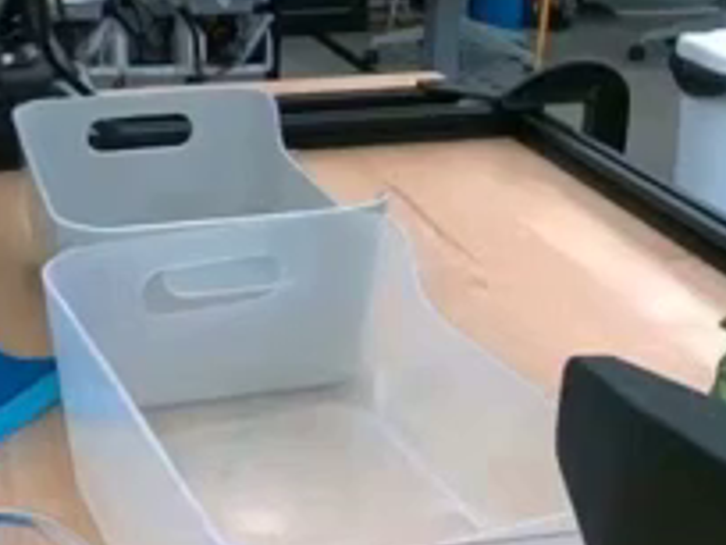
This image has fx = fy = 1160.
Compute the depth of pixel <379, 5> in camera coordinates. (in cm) 495.9 cm
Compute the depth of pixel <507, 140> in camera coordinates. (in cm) 81.3 cm
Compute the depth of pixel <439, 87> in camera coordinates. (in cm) 86.3 cm
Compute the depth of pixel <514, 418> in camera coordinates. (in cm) 41.9 cm
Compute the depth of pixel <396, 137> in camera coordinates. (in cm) 80.0 cm
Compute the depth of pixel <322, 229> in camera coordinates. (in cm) 45.2 cm
